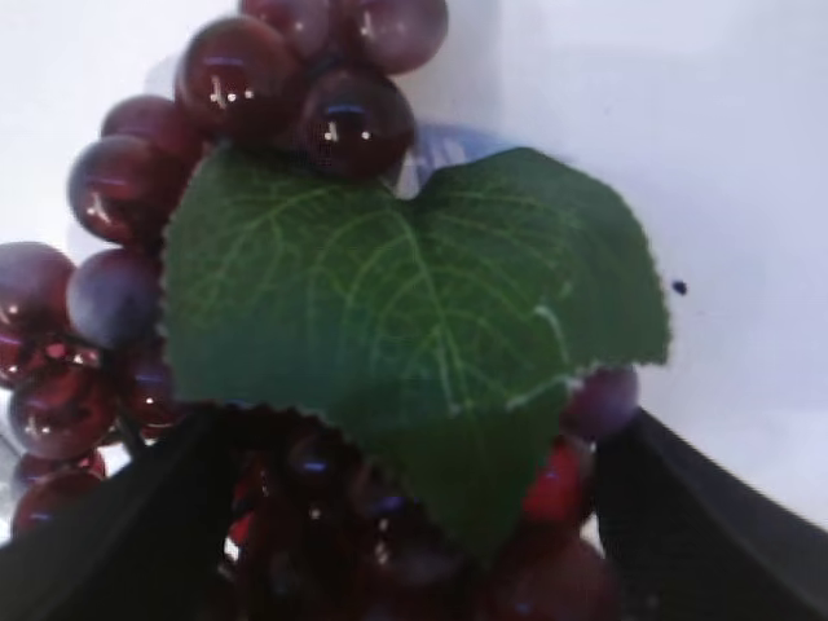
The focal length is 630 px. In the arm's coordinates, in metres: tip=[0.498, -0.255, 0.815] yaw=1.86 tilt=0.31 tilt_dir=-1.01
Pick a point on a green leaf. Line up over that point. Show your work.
Green leaf: pixel (414, 324)
Going straight down, the gripper lands at: (410, 419)
Offset right in the image ~ 0.008 m
Offset up in the image ~ 0.039 m
Image right, in the arm's axes = (cos(yaw), sin(yaw)) = (cos(1.86), sin(1.86)) = (-0.285, 0.958)
Image up, in the arm's axes = (-sin(yaw), cos(yaw)) = (-0.958, -0.285)
Move = offset right * image right + offset up * image up = 0.008 * (-0.285, 0.958) + 0.039 * (-0.958, -0.285) = (-0.040, -0.003) m
Target = tip + move = (0.498, -0.255) + (-0.040, -0.003) = (0.458, -0.258) m
Length of the move = sqrt((-0.040)**2 + (-0.003)**2) = 0.040 m
Lined up already (within 0.02 m)? 0.040 >= 0.02, so no
